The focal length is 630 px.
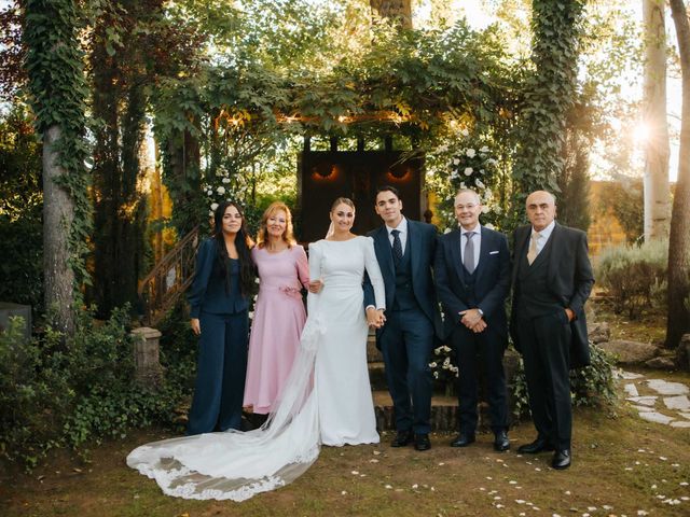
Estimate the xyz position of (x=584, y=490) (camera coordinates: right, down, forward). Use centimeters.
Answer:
(153, 148, 402)

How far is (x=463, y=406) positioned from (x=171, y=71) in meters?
6.33

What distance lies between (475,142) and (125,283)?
16.2 ft

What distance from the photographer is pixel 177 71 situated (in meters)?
8.72

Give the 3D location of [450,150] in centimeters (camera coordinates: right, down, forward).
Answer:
(121, -124, 723)

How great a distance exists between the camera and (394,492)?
4031mm

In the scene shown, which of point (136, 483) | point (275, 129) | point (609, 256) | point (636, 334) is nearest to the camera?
point (136, 483)

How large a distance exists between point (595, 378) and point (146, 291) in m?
4.59

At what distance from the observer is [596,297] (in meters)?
11.8

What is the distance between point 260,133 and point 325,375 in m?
3.61

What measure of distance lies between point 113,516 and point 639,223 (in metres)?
17.8

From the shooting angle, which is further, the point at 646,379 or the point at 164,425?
the point at 646,379

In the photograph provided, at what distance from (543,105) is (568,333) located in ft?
11.3

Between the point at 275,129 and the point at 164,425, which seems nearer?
the point at 164,425

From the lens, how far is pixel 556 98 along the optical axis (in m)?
6.93

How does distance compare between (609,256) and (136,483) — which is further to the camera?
(609,256)

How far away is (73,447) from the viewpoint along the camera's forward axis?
189 inches

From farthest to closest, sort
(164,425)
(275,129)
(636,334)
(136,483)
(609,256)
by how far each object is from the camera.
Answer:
1. (609,256)
2. (636,334)
3. (275,129)
4. (164,425)
5. (136,483)

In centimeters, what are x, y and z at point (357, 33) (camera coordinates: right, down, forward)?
(26, -478, 1341)

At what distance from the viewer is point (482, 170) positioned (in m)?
7.03

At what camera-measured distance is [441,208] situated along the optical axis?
7.44 m

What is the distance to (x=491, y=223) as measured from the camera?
697 cm

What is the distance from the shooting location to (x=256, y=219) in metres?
7.97
